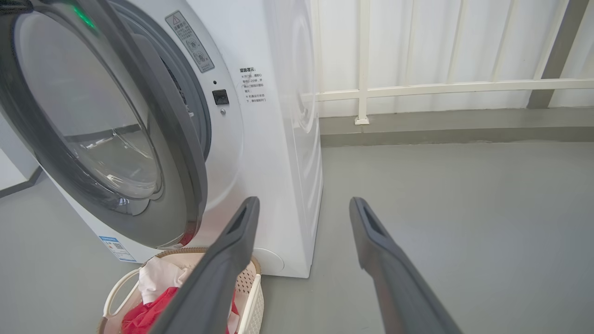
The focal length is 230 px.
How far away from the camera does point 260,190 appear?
0.401m

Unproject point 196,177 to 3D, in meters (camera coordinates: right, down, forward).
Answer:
(-0.115, 0.011, 0.261)

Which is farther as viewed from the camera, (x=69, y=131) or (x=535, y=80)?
(x=535, y=80)

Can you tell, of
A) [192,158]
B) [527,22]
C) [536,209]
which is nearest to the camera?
[192,158]

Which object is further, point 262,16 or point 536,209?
point 536,209

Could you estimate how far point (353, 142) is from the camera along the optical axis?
1099 millimetres

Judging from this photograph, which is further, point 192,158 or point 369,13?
point 369,13

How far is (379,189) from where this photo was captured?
81.5cm

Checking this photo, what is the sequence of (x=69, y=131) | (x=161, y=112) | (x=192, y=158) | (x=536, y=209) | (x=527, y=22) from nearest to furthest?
(x=161, y=112) < (x=192, y=158) < (x=69, y=131) < (x=536, y=209) < (x=527, y=22)

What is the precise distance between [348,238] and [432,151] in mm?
650

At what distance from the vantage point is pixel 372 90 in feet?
3.391

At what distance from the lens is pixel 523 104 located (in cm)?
105.5

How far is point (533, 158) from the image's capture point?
0.852 meters

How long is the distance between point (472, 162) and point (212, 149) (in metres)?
0.981

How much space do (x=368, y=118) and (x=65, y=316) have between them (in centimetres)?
133.3

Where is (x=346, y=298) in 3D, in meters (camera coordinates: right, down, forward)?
(0.112, 0.289, 0.500)

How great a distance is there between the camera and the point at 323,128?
1131mm

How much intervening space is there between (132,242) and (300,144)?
0.517 m

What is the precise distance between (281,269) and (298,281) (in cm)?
6.3

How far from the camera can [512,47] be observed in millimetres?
900

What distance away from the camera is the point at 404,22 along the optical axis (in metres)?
0.925

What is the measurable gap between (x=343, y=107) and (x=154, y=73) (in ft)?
3.422

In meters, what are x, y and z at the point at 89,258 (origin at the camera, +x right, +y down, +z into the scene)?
(-0.670, 0.293, 0.709)
